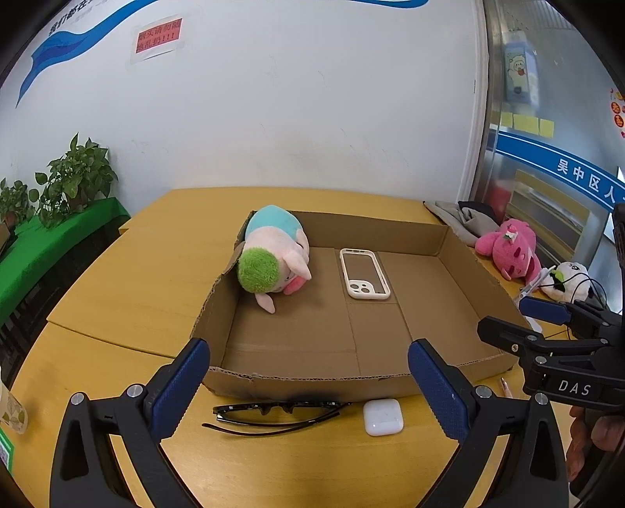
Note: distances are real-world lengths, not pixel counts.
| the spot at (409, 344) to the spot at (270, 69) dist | 94.8 centimeters |
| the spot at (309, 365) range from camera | 27.8 centimeters |
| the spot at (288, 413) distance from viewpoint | 22.6 centimeters |
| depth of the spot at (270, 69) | 64.8 centimeters |
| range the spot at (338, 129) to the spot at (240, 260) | 74.5 centimeters |
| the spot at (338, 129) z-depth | 79.7 centimeters |
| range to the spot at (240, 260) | 30.2 centimeters |
